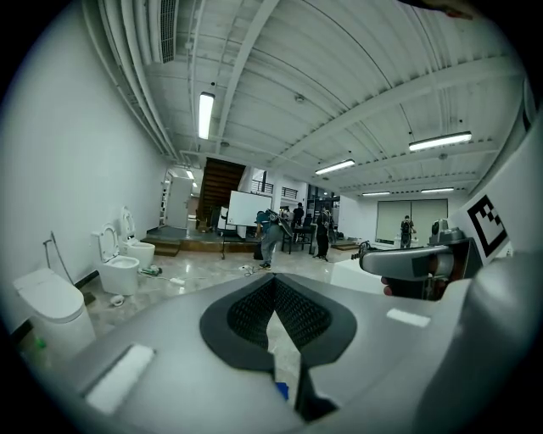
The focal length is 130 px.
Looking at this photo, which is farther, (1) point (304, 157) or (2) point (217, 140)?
(1) point (304, 157)

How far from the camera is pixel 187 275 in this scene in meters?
1.730

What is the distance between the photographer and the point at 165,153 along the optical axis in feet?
8.845

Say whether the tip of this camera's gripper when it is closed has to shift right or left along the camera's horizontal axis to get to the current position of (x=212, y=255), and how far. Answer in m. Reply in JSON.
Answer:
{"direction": "left", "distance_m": 1.491}

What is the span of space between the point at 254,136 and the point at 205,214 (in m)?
3.756

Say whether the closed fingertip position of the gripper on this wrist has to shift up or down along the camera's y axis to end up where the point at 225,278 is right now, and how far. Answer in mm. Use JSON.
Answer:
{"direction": "down", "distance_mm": 1041}

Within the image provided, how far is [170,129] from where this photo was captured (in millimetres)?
2109

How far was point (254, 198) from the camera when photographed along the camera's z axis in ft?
11.045

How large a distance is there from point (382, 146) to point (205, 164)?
4.749 meters

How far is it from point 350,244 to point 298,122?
5755 millimetres

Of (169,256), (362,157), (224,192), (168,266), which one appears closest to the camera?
(168,266)

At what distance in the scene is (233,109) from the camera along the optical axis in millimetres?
1761

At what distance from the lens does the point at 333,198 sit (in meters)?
5.911

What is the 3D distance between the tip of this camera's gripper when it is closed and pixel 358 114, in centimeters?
225.5

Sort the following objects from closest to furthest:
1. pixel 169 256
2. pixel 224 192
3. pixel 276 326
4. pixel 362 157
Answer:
pixel 276 326 < pixel 169 256 < pixel 362 157 < pixel 224 192

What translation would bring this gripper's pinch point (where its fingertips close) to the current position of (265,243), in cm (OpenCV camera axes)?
(-18.3, 59.8, 251.9)

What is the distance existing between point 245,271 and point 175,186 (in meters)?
4.261

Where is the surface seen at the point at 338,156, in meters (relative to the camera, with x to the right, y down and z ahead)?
(1.645, -1.439, 2.908)

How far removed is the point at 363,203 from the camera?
581.5 cm

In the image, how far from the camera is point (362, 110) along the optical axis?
1280 mm

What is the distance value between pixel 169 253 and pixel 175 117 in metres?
2.823

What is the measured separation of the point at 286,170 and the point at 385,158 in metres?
2.878

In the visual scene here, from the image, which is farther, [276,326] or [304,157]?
[304,157]

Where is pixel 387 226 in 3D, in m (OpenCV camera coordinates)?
(5.587, 0.695, 5.047)

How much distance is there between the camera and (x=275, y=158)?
3562 millimetres

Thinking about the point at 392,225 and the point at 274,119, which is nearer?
the point at 274,119

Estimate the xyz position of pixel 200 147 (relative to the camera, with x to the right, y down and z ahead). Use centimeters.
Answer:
(-200.9, -179.2, 303.2)
